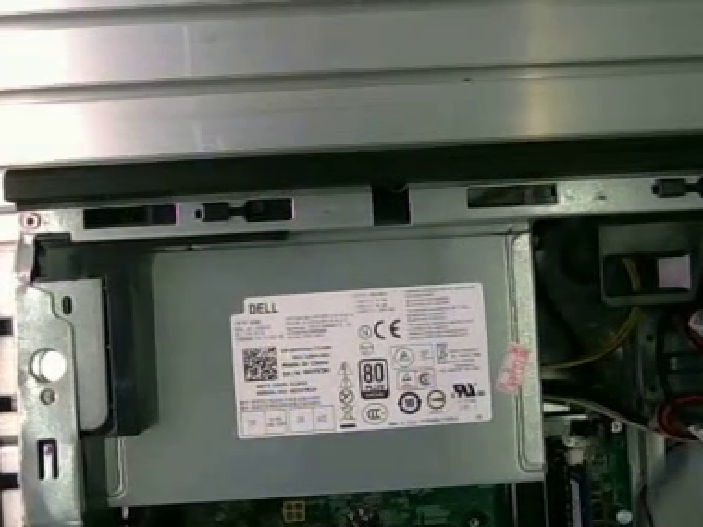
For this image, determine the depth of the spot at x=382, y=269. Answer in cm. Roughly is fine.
The spot at x=382, y=269 sits about 22 cm away.
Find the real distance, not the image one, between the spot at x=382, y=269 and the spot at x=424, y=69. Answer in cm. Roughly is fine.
Roughly 20 cm in a straight line.
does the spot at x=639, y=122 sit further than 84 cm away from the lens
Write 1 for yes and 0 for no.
0
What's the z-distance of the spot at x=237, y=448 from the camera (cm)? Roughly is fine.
About 22 cm.
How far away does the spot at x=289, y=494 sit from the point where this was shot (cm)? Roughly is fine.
The depth is 22 cm.
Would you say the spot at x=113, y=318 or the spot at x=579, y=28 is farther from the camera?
The spot at x=579, y=28 is farther.
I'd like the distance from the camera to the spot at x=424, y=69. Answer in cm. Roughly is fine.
About 39 cm.
